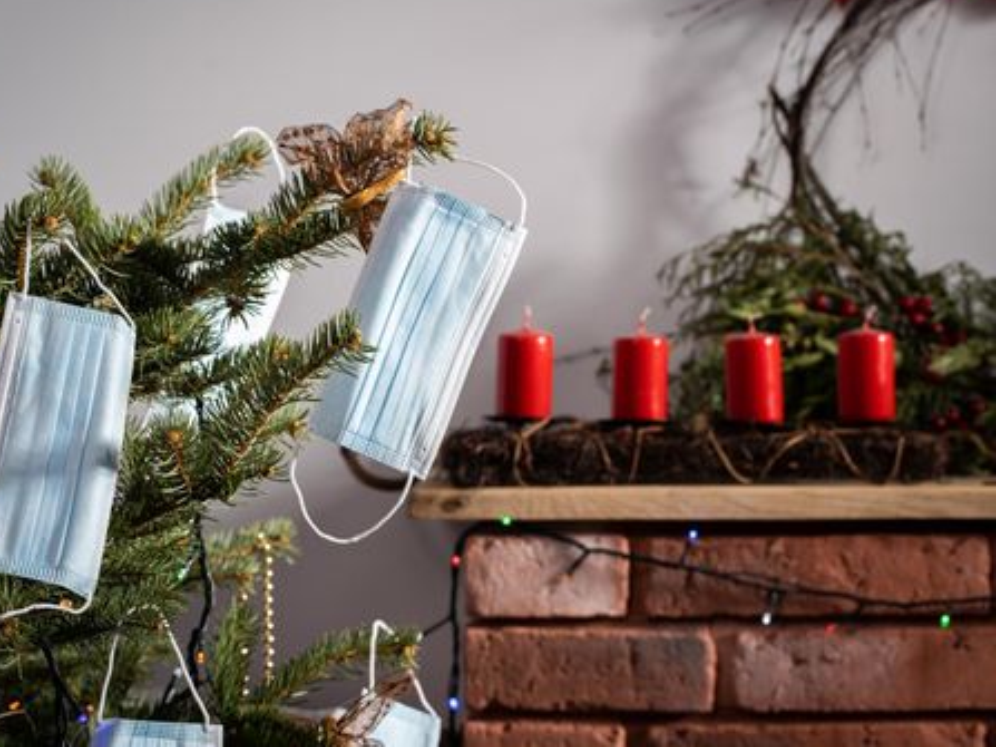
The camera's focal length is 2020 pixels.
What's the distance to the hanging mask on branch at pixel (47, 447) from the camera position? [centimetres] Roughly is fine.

126

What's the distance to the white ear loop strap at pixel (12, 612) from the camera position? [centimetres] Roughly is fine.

125

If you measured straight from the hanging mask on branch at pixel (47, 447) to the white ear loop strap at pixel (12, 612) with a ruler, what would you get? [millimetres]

104

